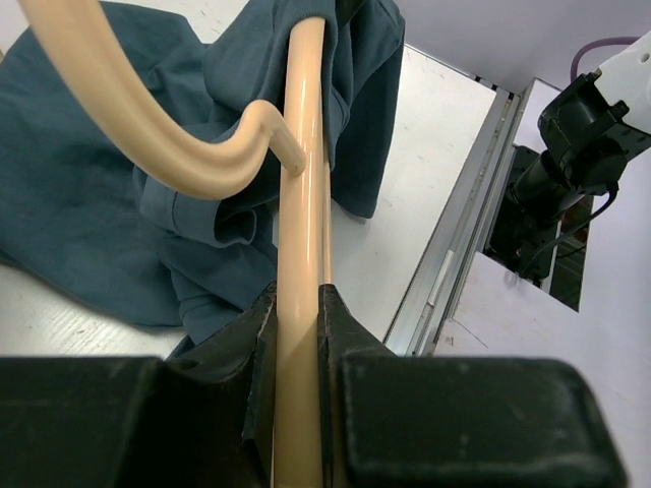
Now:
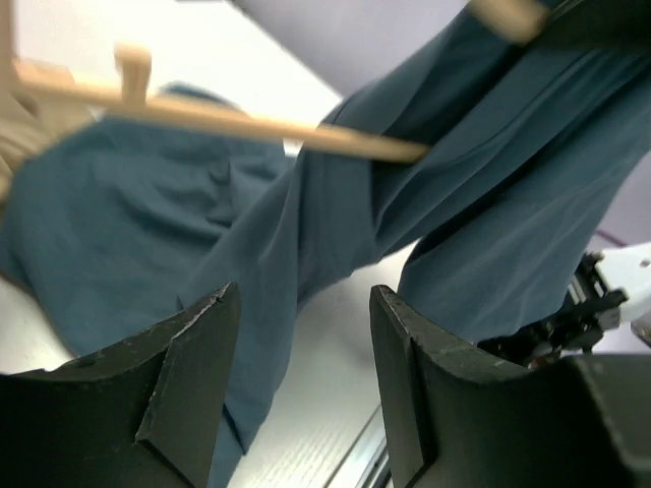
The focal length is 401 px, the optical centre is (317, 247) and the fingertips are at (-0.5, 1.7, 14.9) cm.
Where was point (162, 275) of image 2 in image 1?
[139, 208]
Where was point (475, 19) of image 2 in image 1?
out of view
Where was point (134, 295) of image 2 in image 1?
[127, 236]
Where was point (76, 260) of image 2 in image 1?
[52, 222]
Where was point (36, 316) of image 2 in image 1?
[30, 286]
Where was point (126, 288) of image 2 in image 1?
[113, 235]
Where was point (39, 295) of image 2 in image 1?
[24, 265]
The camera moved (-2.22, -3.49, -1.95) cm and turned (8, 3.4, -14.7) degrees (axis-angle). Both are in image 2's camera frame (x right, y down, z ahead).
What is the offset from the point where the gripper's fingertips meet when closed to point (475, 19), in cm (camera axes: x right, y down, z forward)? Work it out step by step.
In image 1: out of view, so can't triangulate
Depth ≈ 15.8 cm
Right of the camera = (x − centre x) × depth ÷ focal length = (475 − 317) × 15.8 ÷ 401 = 6.2 cm
Down from the camera = (y − centre y) × depth ÷ focal length = (19 − 247) × 15.8 ÷ 401 = -9.0 cm
From the fingertips = (right, down, depth) − fingertips = (6.2, -9.0, 15.8) − (-0.5, 1.7, 14.9) = (6.7, -10.7, 0.9) cm
Is that point where the fingertips would close? no
